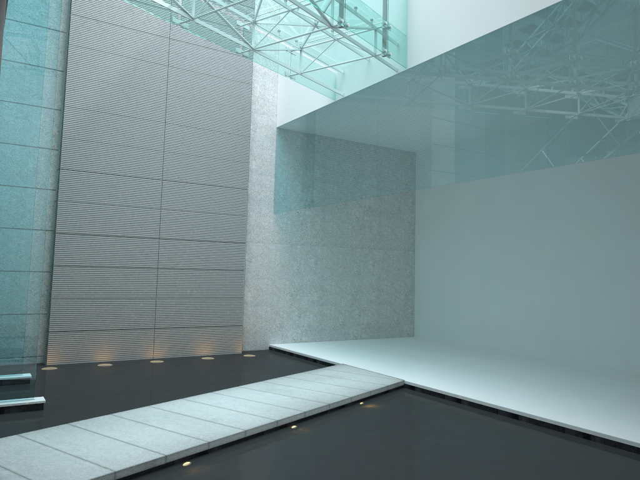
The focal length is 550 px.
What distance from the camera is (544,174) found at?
20.4 feet

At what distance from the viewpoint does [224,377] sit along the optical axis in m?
4.80

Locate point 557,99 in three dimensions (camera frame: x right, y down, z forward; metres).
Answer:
(1.52, -0.78, 3.54)

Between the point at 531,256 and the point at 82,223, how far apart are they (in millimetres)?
4822

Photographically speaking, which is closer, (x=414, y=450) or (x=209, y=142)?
(x=414, y=450)

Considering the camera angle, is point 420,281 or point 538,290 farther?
point 420,281

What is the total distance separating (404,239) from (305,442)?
5086 millimetres

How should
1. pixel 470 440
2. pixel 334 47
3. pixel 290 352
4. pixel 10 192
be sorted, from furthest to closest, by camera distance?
pixel 290 352 > pixel 334 47 > pixel 10 192 > pixel 470 440

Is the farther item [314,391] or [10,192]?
[314,391]

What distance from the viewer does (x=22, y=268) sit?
361 cm

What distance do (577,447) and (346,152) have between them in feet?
11.0

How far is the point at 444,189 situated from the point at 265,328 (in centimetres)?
305

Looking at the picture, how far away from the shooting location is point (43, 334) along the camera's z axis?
5338 millimetres

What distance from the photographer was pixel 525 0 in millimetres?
3807

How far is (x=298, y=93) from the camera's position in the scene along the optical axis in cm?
645

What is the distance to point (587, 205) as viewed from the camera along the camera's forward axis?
5765 mm

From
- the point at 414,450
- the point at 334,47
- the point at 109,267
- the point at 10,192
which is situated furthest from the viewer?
the point at 109,267

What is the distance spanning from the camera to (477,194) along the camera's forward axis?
23.1 feet

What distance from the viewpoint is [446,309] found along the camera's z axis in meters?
7.35

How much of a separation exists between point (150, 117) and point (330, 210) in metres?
2.55

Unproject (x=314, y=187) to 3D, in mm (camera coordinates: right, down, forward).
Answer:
(-64, -365, 6012)

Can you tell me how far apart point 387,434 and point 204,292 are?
10.8ft

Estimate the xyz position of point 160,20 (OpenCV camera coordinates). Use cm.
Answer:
(-172, -216, 598)
